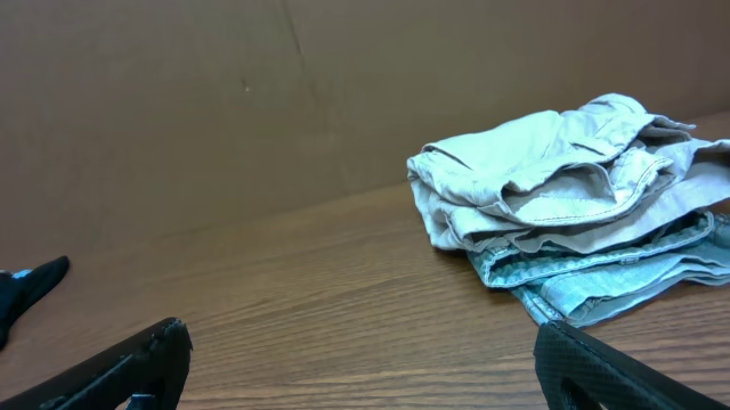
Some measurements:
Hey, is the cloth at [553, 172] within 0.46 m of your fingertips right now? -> Yep
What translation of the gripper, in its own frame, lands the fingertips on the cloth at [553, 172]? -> 0.172 m right, 0.042 m down, 0.244 m forward
